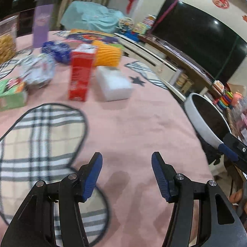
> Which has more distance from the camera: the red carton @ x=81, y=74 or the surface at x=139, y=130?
It's the surface at x=139, y=130.
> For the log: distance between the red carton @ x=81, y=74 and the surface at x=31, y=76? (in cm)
Best guess: 9.2 cm.
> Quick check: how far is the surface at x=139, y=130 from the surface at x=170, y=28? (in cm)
My estimate is 158.9 cm.
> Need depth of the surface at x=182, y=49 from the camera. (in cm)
Roughly 110.0 cm from the viewpoint.
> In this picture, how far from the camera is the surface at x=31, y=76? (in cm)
I'd estimate 13.4 cm.
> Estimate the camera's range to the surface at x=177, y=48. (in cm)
Around 113.2 cm.
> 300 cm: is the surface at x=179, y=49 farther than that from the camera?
No.
